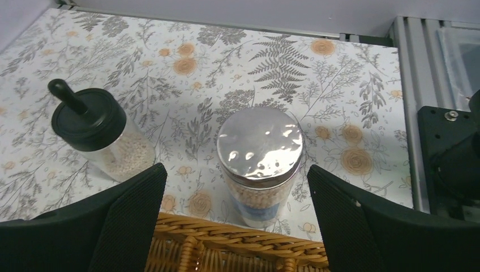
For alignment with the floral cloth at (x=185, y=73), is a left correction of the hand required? Yes.
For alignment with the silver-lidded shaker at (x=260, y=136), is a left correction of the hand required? No.
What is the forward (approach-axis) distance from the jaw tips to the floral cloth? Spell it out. Two hundred sixty-one millimetres.
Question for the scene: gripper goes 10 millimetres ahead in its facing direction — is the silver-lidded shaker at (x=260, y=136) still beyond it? Yes.
